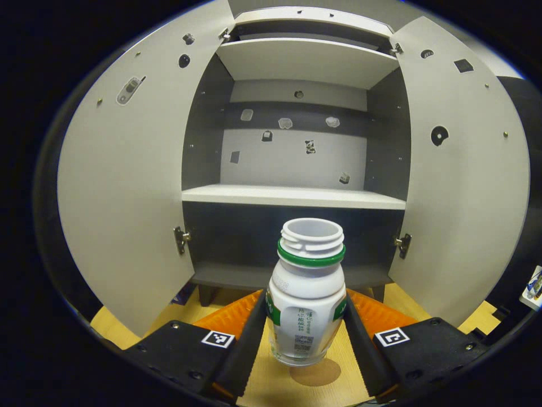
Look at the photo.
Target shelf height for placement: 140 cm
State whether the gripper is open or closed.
The gripper is closed around a bottle.
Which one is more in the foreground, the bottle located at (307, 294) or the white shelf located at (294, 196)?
the bottle
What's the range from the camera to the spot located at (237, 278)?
roughly 34.9 cm
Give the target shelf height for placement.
The target shelf height for placement is 140 cm.
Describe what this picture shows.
A gripper with orange and black fingers holds a white bottle with a green ring in front of an open cabinet with white doors and stickers.
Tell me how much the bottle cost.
Can't tell from the photo.
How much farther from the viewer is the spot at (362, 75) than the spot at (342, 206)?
roughly 7.7 cm
